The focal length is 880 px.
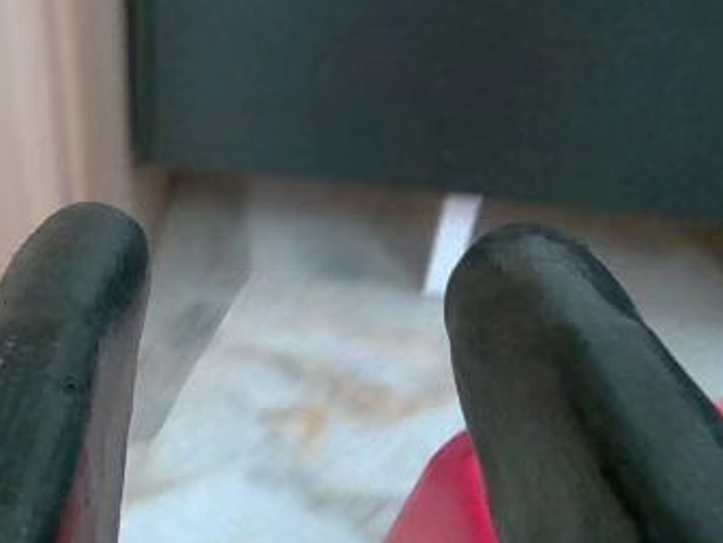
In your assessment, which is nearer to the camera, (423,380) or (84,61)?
(84,61)

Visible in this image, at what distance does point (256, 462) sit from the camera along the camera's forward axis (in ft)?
2.971

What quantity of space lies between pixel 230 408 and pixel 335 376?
0.440ft

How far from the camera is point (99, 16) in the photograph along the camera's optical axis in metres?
0.700

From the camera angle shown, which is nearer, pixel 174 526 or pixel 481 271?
pixel 481 271

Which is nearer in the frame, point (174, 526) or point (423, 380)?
point (174, 526)

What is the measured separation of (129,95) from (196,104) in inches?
2.67

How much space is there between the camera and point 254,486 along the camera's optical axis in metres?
0.882

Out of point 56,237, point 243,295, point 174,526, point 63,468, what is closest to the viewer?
point 63,468

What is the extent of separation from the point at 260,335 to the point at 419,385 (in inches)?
7.71

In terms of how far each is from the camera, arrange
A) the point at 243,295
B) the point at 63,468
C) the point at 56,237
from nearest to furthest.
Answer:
the point at 63,468, the point at 56,237, the point at 243,295

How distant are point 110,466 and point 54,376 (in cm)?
1.7

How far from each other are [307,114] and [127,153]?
19.1cm

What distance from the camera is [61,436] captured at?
60 mm

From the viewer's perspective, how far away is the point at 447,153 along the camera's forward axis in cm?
90.2

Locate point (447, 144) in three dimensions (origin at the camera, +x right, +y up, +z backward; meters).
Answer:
(0.084, 0.129, -0.895)

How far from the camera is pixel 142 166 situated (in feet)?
2.963

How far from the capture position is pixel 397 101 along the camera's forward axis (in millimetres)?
865

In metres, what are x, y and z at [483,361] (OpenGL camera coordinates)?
(0.013, -0.010, -0.099)

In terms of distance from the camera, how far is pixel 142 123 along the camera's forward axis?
2.842 feet

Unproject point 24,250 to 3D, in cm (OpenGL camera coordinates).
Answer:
(-3.7, 0.2, -9.1)

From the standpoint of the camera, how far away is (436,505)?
1.286 feet

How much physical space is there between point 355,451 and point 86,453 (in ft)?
2.932
